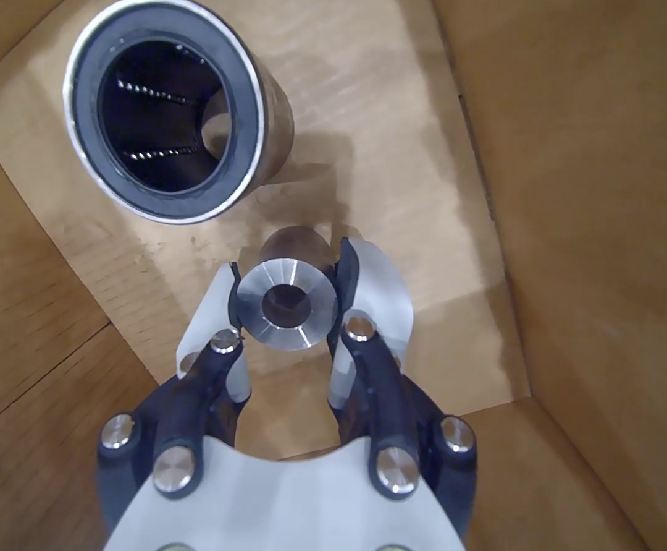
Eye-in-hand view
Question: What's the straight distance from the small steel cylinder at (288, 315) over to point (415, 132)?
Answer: 3.7 inches

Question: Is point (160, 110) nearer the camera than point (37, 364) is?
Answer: Yes

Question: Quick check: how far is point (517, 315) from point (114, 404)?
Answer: 8.8 inches

